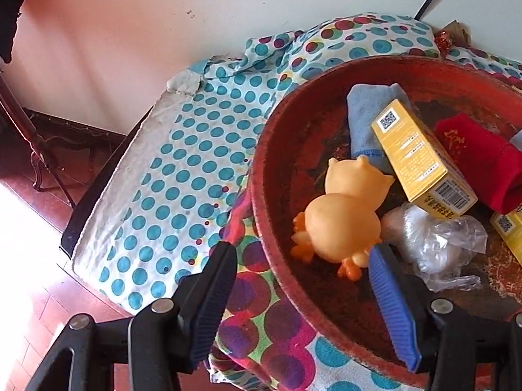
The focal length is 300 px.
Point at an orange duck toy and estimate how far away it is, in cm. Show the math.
Position in the image: (340, 227)
Endpoints: (315, 198), (380, 233)
Apparent span = √((380 − 315)² + (233 − 198)²) = 74 px
Real span ≈ 4.7 cm
Depth = focal length × real span / apparent span = 300 × 4.7 / 74 = 19.1 cm
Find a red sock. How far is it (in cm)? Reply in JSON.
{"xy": [501, 175], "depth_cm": 17.9}
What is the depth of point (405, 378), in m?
0.12
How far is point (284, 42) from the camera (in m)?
0.49
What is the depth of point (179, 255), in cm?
36.0
